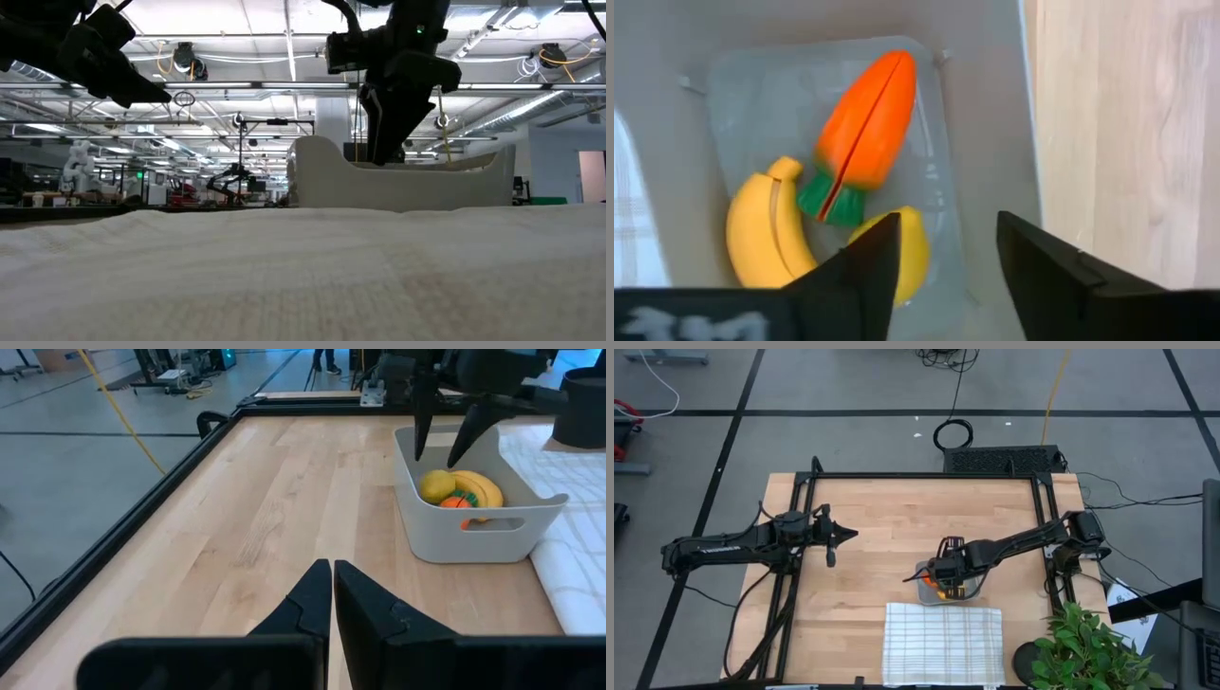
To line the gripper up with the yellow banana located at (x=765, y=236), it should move 7 cm left and 1 cm down.
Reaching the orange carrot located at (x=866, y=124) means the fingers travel 3 cm left, 3 cm up and 3 cm forward.
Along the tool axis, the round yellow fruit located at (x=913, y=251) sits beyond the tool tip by 2 cm.
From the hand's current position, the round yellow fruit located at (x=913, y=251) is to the left.
